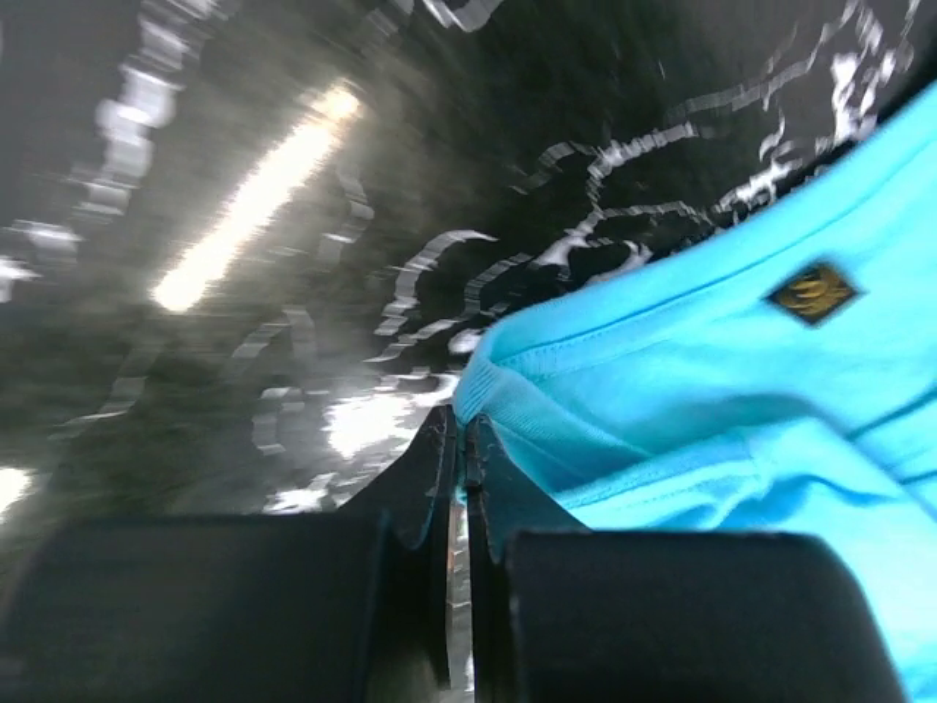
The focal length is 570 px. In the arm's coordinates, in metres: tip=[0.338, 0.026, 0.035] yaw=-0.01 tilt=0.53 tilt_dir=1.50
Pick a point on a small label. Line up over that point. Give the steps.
Small label: pixel (817, 292)
Going straight down, the gripper lands at: (463, 430)
Gap right in the picture ≈ 0.092 m
Gap up in the picture ≈ 0.036 m
Picture right, in the arm's axes = (cos(yaw), sin(yaw)) = (cos(-0.01), sin(-0.01)) = (1.000, -0.010)
Picture up, in the arm's axes = (-sin(yaw), cos(yaw)) = (0.010, 1.000)
Move = gap right × picture right + gap up × picture up = 0.092 × (1.000, -0.010) + 0.036 × (0.010, 1.000) = (0.092, 0.035) m
New position = tip + move = (0.338, 0.026) + (0.092, 0.035) = (0.430, 0.061) m
Length of the move = √(0.092² + 0.035²) = 0.098 m
Already lined up (within 0.02 m)? 0.098 ≥ 0.02, so no
